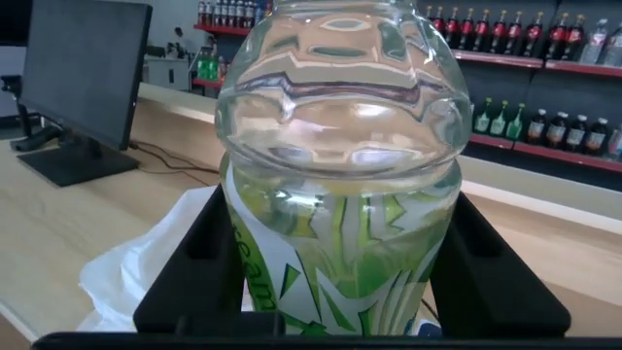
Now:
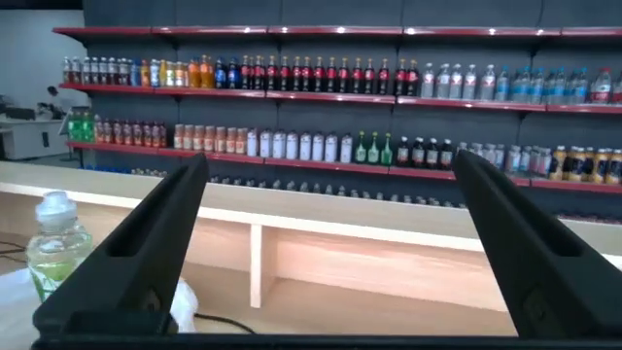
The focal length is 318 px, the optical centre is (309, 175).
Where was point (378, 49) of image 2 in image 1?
[535, 0]
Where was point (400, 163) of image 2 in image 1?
[530, 140]
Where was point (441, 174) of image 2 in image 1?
[584, 159]
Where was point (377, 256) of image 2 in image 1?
[559, 242]
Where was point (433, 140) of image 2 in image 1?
[582, 117]
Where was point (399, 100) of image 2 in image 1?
[547, 65]
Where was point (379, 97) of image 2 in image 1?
[519, 59]
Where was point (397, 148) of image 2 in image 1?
[530, 121]
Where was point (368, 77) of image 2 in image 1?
[512, 34]
